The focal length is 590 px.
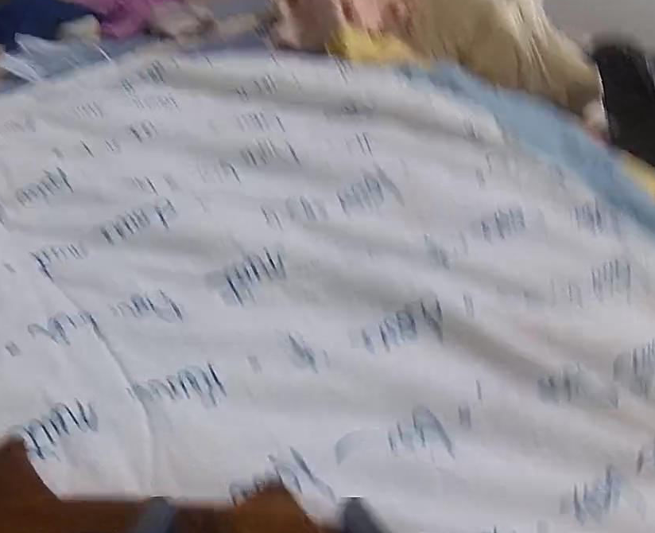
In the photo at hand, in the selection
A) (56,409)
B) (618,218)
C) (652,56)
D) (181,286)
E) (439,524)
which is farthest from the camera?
(652,56)

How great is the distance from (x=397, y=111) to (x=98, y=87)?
267 millimetres

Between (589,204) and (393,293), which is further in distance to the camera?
(589,204)

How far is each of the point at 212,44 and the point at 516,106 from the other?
0.516 meters

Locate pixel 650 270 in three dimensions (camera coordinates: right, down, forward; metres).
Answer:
(0.206, -0.006, 0.339)

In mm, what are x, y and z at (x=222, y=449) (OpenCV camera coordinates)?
(-42, 74, 232)

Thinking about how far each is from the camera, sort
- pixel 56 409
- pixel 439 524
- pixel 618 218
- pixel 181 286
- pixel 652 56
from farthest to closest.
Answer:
pixel 652 56 > pixel 618 218 > pixel 181 286 > pixel 56 409 > pixel 439 524

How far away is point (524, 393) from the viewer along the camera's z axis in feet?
0.872

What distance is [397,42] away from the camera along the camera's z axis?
68.1 centimetres

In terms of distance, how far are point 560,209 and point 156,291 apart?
0.265 meters

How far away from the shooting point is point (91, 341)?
27.4 centimetres

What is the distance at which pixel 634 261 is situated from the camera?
0.343 metres

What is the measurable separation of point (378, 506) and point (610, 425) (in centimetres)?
12.3

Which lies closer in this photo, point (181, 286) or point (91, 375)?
point (91, 375)

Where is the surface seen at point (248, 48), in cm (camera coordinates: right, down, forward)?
(-11.4, -34.4, 88.5)

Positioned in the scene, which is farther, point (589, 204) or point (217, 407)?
point (589, 204)

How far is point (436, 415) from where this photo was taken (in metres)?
0.256

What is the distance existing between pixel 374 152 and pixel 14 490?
327 mm

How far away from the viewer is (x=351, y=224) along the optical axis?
361 mm

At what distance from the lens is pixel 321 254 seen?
33.5 cm

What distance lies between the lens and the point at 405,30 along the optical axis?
833 millimetres

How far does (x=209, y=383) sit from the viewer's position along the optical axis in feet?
0.850

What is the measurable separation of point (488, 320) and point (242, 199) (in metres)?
0.171
